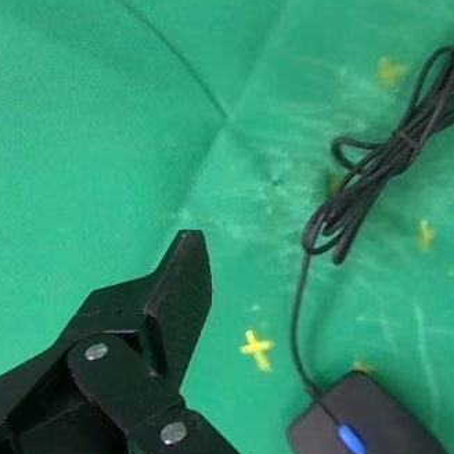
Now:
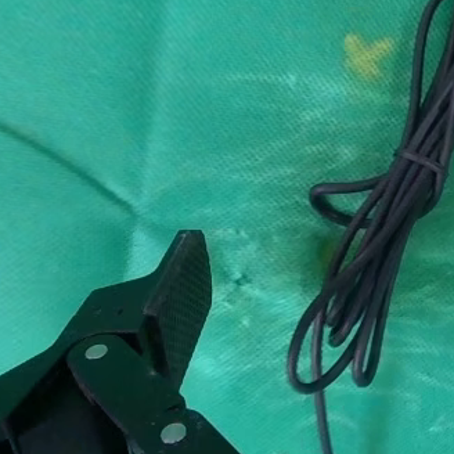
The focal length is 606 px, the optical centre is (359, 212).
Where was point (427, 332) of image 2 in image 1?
[373, 253]
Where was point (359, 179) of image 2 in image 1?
[364, 142]
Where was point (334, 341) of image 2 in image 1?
[322, 236]
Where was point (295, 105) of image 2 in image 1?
[340, 87]
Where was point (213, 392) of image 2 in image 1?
[234, 249]
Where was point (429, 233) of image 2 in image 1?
[394, 189]
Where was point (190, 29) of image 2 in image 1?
[295, 22]
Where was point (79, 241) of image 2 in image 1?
[188, 127]
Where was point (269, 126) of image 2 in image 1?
[321, 94]
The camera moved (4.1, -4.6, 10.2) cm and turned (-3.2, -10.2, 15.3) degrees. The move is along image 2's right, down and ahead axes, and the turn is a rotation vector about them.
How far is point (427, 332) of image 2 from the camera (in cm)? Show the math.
Same point in image 1: (373, 253)
Lens distortion: small
Corrected for the turn = (373, 253) rotated by (3.2, 10.2, -15.3) degrees = (487, 200)
Shift in y = 200 - 332 = -132 px
Pixels from centre = 200 - 212 = -12 px
Depth = (focal length * move down - pixels from centre * move ahead) / shift = (606 * (-4.6) - (-12) * 10.2) / (-132) = (-2787.6 - (-122.4)) / (-132) = -2665.2 / (-132) = 20.2 cm
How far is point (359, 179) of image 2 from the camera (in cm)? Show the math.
Same point in image 1: (364, 142)
Lens distortion: small
Corrected for the turn = (364, 142) rotated by (3.2, 10.2, -15.3) degrees = (449, 93)
Shift in x = 449 - 359 = 90 px
Pixels from centre = 449 - 359 = 90 px
Depth = (focal length * move right - pixels from centre * move ahead) / shift = (606 * 4.1 - 90 * 10.2) / 90 = (2484.6 - 918) / 90 = 1566.6 / 90 = 17.4 cm
